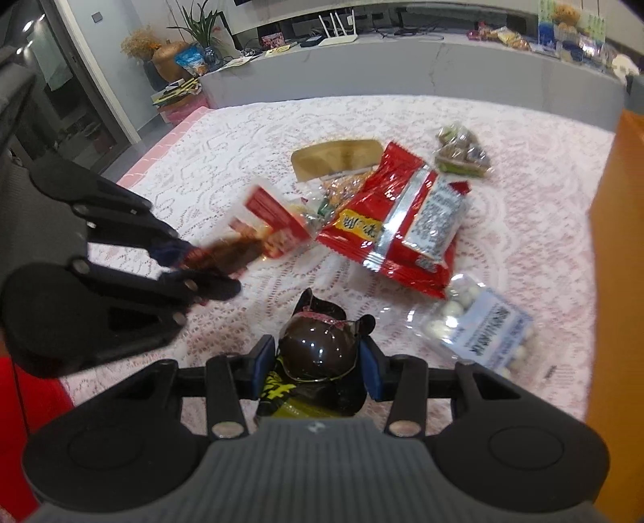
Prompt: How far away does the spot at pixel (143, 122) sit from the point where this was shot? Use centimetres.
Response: 209.4 centimetres

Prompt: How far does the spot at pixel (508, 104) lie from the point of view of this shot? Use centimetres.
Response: 101.5 centimetres

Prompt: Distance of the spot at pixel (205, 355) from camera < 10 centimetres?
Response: no

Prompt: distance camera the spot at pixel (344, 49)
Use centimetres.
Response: 116.4 centimetres

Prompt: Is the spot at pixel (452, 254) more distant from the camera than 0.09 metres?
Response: yes

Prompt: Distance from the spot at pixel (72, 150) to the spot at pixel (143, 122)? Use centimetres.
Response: 73.7 centimetres

